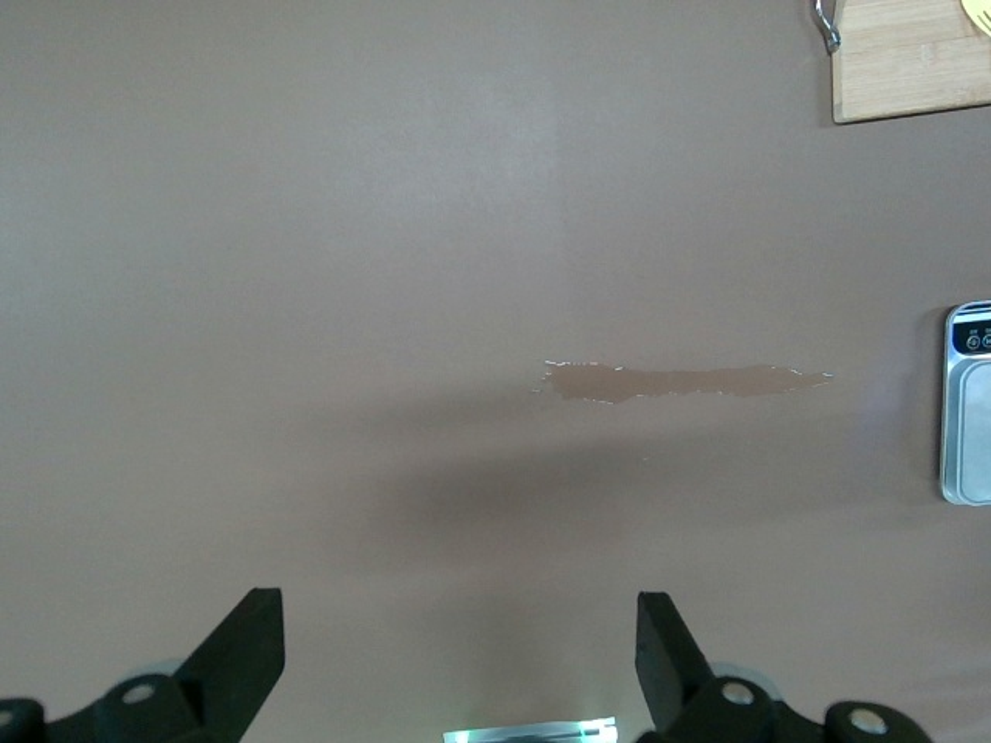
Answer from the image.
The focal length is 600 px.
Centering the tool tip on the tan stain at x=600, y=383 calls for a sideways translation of 11 cm to the right.
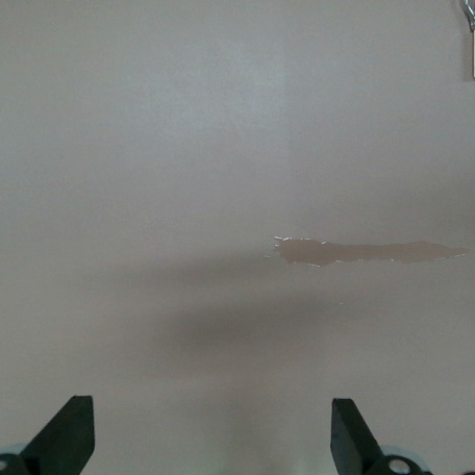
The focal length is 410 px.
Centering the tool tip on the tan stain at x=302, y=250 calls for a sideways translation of 10 cm to the right.
